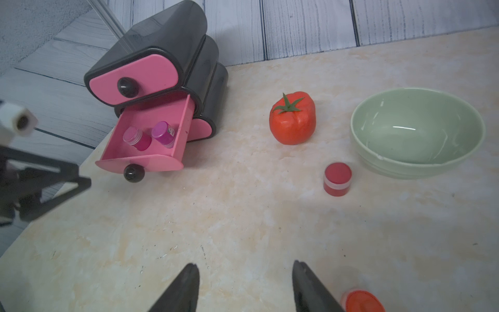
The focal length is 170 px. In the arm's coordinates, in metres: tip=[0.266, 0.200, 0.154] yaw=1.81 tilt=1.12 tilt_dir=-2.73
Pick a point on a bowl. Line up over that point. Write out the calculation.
Bowl: pixel (416, 130)
Spot straight below the gripper: (287, 285)
Error right in the picture ≈ 0.191 m
Error up in the picture ≈ 0.154 m
Picture right, in the arm's axes = (cos(yaw), sin(yaw)) = (cos(1.81), sin(1.81)) = (-0.237, 0.972)
Picture up, in the arm's axes = (-sin(yaw), cos(yaw)) = (-0.972, -0.237)
Move = error right × picture right + error up × picture up = 0.191 × (-0.237, 0.972) + 0.154 × (-0.972, -0.237) = (-0.195, 0.149) m
New position = tip + move = (0.266, 0.200) + (-0.195, 0.149) = (0.071, 0.349) m
Distance to move = √((-0.195)² + 0.149²) = 0.245 m
Lined up to begin with (within 0.02 m)? 0.245 ≥ 0.02, so no
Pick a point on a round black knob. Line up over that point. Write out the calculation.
Round black knob: pixel (127, 85)
Spot straight below the gripper: (287, 285)
Error right in the picture ≈ -0.200 m
Error up in the picture ≈ 0.246 m
Picture right, in the arm's axes = (cos(yaw), sin(yaw)) = (cos(1.81), sin(1.81)) = (-0.237, 0.972)
Picture up, in the arm's axes = (-sin(yaw), cos(yaw)) = (-0.972, -0.237)
Move = error right × picture right + error up × picture up = -0.200 × (-0.237, 0.972) + 0.246 × (-0.972, -0.237) = (-0.192, -0.253) m
New position = tip + move = (0.266, 0.200) + (-0.192, -0.253) = (0.074, -0.053) m
Distance to move = √((-0.192)² + (-0.253)²) = 0.318 m
Lined up to begin with (within 0.02 m)? 0.318 ≥ 0.02, so no
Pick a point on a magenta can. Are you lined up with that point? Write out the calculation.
Magenta can: pixel (163, 132)
Spot straight below the gripper: (287, 285)
Error right in the picture ≈ -0.161 m
Error up in the picture ≈ 0.193 m
Picture right, in the arm's axes = (cos(yaw), sin(yaw)) = (cos(1.81), sin(1.81)) = (-0.237, 0.972)
Picture up, in the arm's axes = (-sin(yaw), cos(yaw)) = (-0.972, -0.237)
Move = error right × picture right + error up × picture up = -0.161 × (-0.237, 0.972) + 0.193 × (-0.972, -0.237) = (-0.149, -0.202) m
New position = tip + move = (0.266, 0.200) + (-0.149, -0.202) = (0.117, -0.002) m
Distance to move = √((-0.149)² + (-0.202)²) = 0.251 m
Lined up (within 0.02 m)? 0.251 ≥ 0.02, so no
